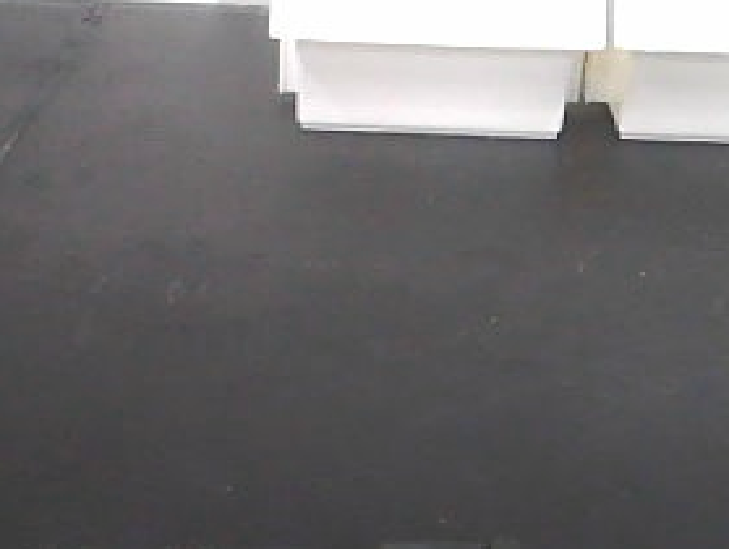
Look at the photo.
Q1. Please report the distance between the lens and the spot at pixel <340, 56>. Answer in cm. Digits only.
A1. 61.6

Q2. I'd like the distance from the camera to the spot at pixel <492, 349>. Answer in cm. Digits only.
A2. 46.0

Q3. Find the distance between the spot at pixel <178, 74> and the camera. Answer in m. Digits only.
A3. 0.699

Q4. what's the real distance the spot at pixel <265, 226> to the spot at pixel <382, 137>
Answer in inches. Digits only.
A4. 4.5

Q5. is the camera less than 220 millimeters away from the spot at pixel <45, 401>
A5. No

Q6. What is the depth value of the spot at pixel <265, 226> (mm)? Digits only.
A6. 540

